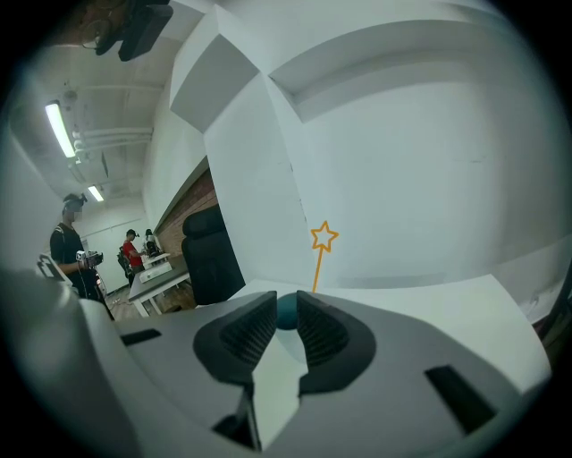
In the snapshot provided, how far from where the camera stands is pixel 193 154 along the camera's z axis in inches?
27.39

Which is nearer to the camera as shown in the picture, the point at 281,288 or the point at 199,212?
the point at 281,288

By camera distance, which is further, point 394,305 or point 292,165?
point 292,165

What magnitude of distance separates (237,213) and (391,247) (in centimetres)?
58.5

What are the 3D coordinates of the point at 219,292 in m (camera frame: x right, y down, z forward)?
(-0.399, 0.392, 0.721)

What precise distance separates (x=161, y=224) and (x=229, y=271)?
2.89 metres

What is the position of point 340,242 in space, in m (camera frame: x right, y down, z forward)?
(0.211, 0.058, 0.502)

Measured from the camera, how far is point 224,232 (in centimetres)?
73.8

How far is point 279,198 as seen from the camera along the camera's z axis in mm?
383

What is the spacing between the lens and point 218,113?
0.42 m

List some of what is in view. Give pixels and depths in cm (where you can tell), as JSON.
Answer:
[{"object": "star stick", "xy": [319, 269]}, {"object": "white wall", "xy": [402, 162], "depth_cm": 31.5}]

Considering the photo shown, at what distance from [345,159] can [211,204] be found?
0.95 metres

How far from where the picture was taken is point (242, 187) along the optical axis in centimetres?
45.5

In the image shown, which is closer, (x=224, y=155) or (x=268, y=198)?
(x=268, y=198)

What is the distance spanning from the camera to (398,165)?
1.070 ft

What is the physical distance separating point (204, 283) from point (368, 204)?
38.06 inches

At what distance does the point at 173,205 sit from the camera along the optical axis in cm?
135.1

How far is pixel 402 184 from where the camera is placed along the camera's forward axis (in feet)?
1.10
